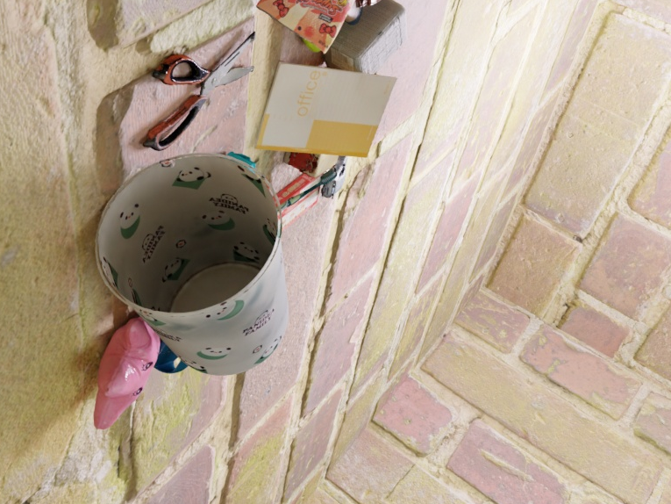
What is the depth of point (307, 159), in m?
1.29
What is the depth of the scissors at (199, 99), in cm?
103.2
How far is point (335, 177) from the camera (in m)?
1.49
